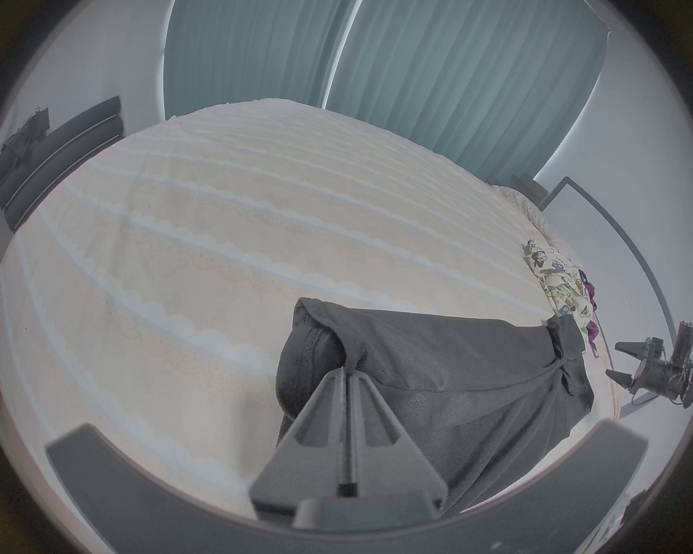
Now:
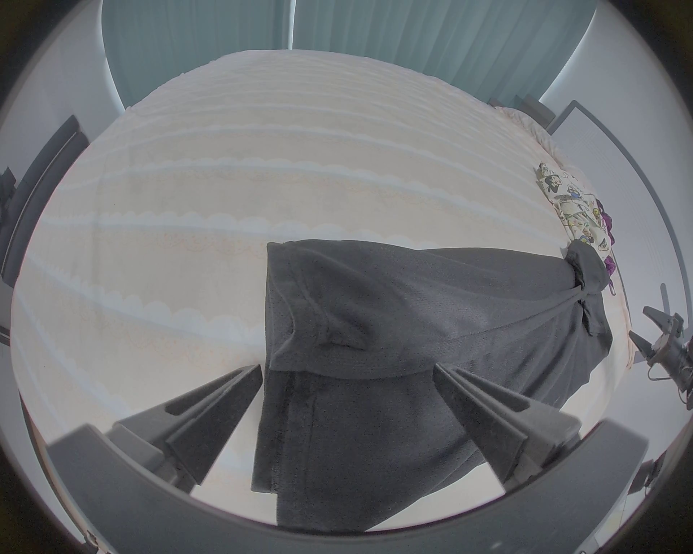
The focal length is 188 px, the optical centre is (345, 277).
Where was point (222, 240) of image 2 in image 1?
[257, 277]
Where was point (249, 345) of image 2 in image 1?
[270, 376]
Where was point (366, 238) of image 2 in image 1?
[379, 299]
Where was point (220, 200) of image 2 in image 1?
[258, 240]
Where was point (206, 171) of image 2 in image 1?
[247, 210]
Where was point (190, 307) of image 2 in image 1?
[216, 330]
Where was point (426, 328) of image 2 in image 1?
[424, 380]
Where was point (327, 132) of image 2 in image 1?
[353, 201]
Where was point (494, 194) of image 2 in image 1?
[485, 270]
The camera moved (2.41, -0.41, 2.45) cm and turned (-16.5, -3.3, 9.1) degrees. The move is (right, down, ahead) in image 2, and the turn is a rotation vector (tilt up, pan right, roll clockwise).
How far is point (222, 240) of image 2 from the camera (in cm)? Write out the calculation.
Same point in image 1: (257, 277)
Lens distortion: too large to triangulate
Depth: about 12.4 cm
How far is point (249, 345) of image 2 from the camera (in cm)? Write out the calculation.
Same point in image 1: (270, 376)
Lens distortion: too large to triangulate
Depth: about 10.2 cm
